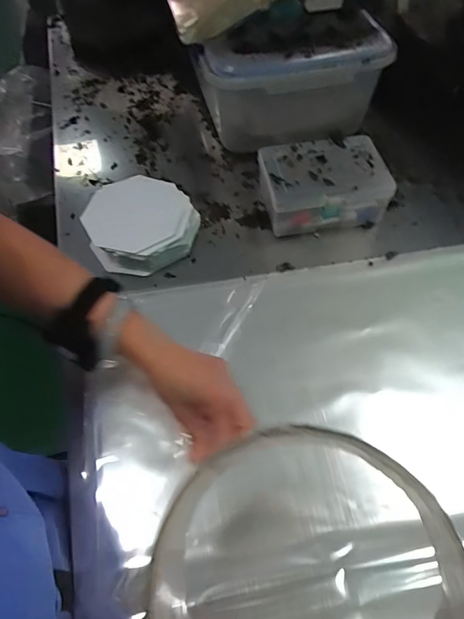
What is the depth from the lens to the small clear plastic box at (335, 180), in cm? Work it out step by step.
Opposite edges: (261, 196), (393, 178)
Actual size parallel to the image plane ≈ 20.4 cm
Apparent size = √((393 - 261)² + (196 - 178)²) = 133 px
Focal length ≈ 430 px
Depth = focal length × actual size / apparent size = 430 × 20.4 / 133 = 66.0 cm
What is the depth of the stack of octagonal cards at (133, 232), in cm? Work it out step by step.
Opposite edges: (79, 220), (200, 220)
Actual size parallel to the image plane ≈ 18.2 cm
Apparent size = 200 - 79 = 121 px
Depth = focal length × actual size / apparent size = 430 × 18.2 / 121 = 64.7 cm
